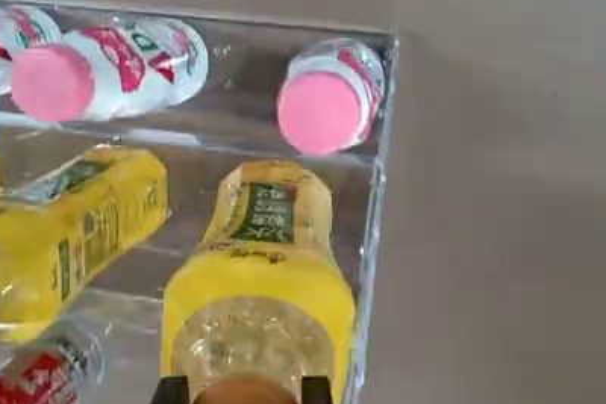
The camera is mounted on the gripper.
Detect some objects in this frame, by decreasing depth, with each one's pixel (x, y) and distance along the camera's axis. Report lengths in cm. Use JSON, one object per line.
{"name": "white plastic object", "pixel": [118, 68], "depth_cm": 33.1}
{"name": "white bottle pink cap", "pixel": [55, 82], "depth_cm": 29.6}
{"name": "white bottle pink cap", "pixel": [329, 99], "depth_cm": 27.6}

